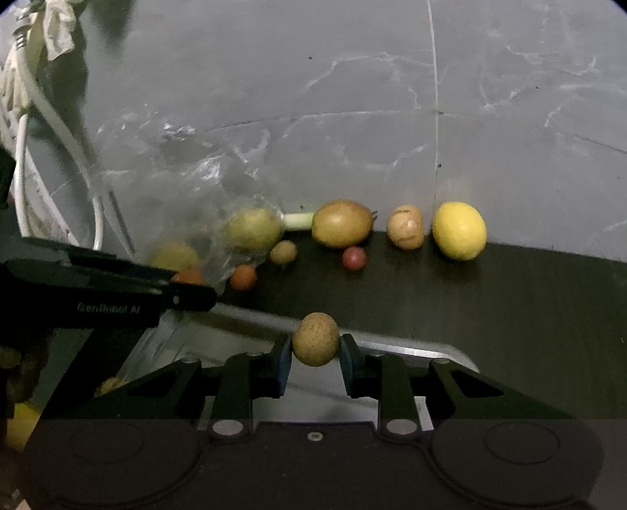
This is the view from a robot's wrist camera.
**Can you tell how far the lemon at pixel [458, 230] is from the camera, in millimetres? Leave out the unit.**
267

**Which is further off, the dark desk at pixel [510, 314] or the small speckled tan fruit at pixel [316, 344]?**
dark desk

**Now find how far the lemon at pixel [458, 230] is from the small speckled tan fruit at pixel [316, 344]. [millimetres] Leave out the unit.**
201

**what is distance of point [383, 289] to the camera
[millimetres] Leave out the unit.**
283

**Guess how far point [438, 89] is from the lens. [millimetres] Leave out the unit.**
231

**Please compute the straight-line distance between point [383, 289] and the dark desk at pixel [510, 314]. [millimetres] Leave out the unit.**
128

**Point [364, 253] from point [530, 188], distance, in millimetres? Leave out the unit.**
200

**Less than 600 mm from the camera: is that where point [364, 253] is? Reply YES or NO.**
YES

